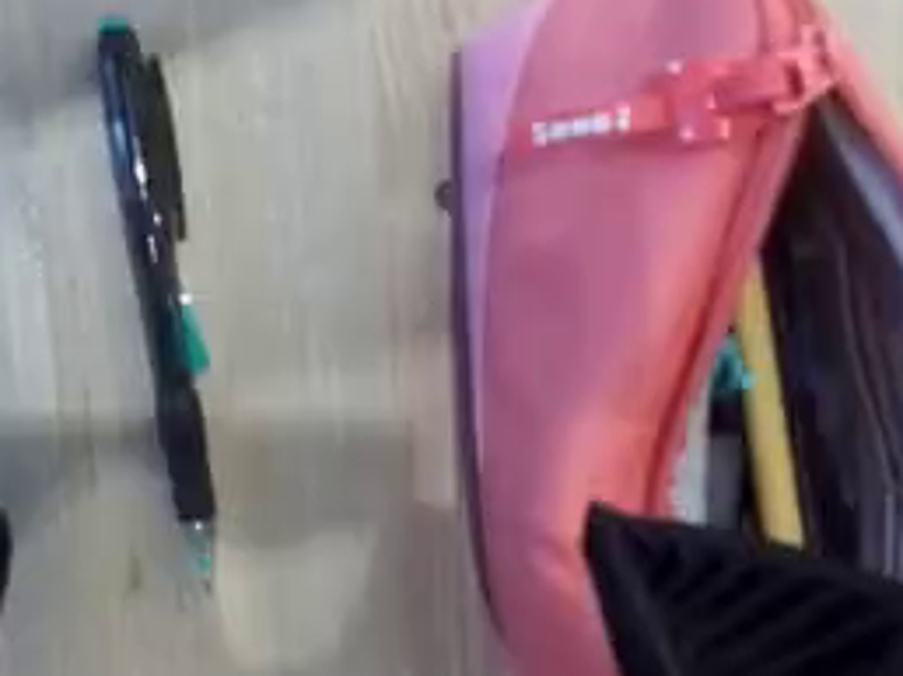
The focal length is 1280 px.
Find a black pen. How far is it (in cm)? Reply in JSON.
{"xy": [138, 106], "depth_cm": 32.6}
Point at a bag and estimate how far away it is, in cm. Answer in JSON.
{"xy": [680, 159], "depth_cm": 27.5}
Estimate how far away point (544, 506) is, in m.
0.301
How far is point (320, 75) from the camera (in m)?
0.343
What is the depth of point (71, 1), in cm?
33.0
